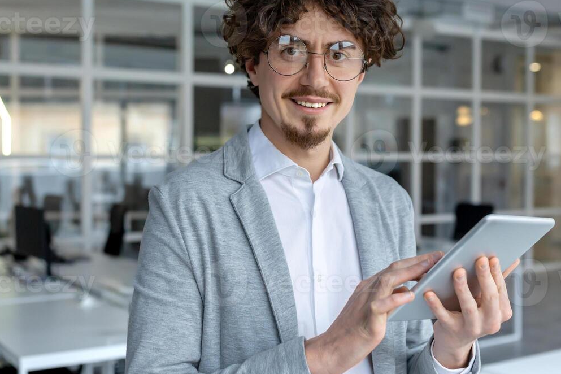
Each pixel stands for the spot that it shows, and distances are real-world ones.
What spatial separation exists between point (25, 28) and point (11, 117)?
2.86 feet

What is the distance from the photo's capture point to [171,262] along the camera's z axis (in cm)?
116

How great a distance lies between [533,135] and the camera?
10.4m

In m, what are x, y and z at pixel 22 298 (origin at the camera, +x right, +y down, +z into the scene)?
(-1.68, 0.73, 4.39)

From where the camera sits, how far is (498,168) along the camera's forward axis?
10089 millimetres

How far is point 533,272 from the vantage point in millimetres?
10099

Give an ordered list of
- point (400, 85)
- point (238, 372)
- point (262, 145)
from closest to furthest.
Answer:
point (238, 372)
point (262, 145)
point (400, 85)

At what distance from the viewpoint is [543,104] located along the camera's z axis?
10.6 m

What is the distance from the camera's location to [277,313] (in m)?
1.19

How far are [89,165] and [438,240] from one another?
381cm

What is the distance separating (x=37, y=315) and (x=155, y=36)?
13.4 feet

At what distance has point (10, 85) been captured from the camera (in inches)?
252

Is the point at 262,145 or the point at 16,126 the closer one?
the point at 262,145

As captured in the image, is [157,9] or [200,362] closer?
[200,362]

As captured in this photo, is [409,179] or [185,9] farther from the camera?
[409,179]

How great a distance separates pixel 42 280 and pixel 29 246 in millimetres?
289

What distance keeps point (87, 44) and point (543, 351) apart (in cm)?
512

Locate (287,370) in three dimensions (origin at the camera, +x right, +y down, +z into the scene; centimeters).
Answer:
(1, 28, 105)

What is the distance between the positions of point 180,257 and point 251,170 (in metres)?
0.23

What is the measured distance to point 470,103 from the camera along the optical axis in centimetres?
974

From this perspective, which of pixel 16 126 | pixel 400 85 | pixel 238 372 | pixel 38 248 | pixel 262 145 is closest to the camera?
pixel 238 372

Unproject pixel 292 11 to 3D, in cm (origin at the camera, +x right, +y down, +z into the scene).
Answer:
(2, -32, 123)

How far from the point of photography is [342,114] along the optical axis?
1295mm
